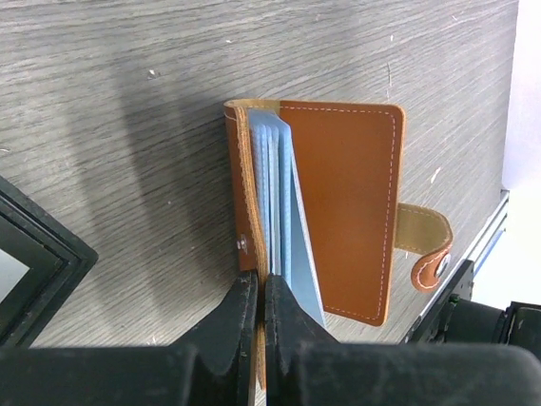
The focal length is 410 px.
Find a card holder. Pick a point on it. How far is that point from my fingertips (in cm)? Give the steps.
Where the fingertips would meet: pixel (257, 279), depth: about 14.9 cm
Card holder: pixel (345, 133), depth: about 17.3 cm
Forward = object depth - fingertip depth = 17.3 - 14.9 = 2.4 cm
Right of the fingertips: about 3.7 cm
Down from the fingertips: about -5.9 cm
Straight-line distance = sqrt(forward^2 + right^2 + down^2) = sqrt(2.4^2 + 3.7^2 + (-5.9)^2) = 7.4 cm
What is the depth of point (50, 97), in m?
0.134
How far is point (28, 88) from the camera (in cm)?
12.9
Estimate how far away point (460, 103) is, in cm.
43.3
